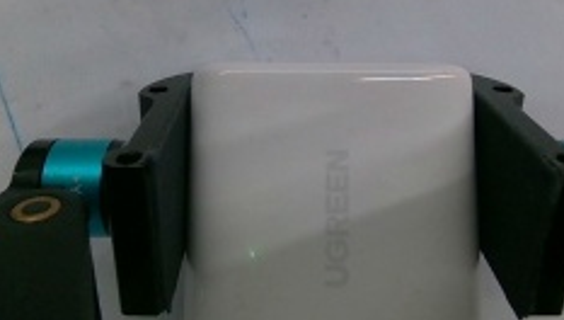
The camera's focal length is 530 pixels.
camera distance: pixel 422,187 less than pixel 83,27? Answer yes or no. Answer: yes
In terms of distance from the camera, does pixel 47,122 exceed pixel 444,226? Answer yes or no. Answer: yes
i need the depth for pixel 458,61
(in cm) Answer: 10.8
